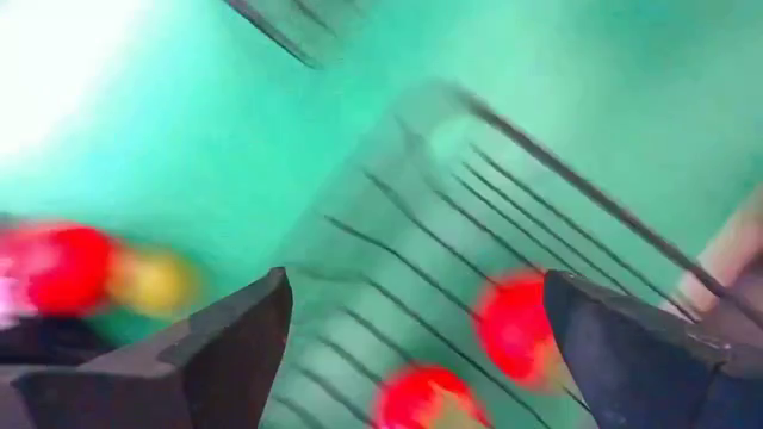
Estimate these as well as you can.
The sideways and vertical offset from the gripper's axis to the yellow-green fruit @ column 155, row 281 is 6.9 in left and 3.2 in down.
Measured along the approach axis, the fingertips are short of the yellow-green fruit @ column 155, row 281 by 5.7 in.
